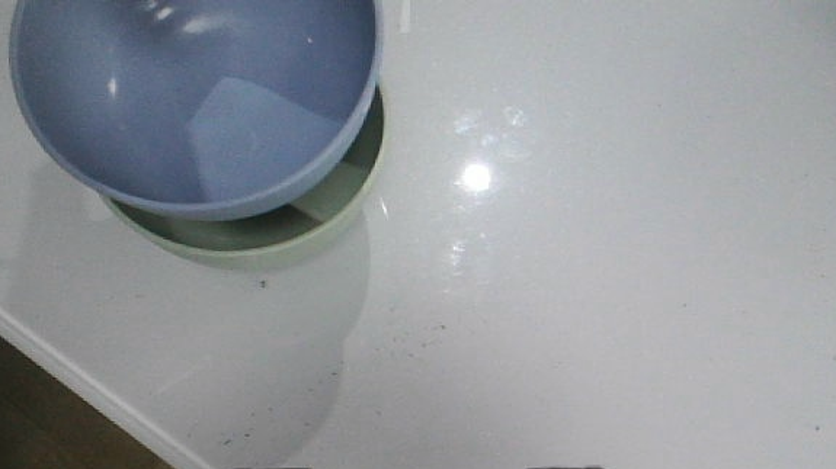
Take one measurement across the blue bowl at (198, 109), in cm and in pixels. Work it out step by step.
Actual size: about 13.0 cm
Edges: (22, 110), (367, 110)
Size in the image = 367 - 22 = 345 px
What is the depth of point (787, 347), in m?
0.35
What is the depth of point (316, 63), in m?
0.35
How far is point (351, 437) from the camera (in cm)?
33.3
